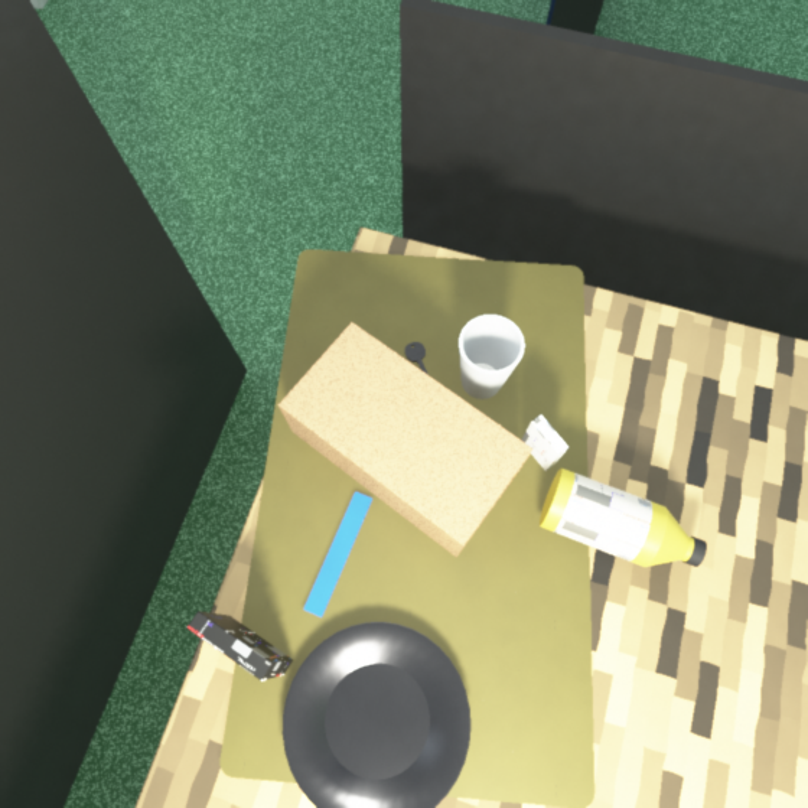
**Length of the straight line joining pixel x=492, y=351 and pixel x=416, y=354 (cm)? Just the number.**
9.8

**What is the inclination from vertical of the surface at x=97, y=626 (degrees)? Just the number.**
0

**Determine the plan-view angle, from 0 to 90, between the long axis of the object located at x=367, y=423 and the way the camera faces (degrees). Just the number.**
52

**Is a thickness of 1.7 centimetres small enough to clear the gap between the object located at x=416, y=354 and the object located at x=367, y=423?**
yes

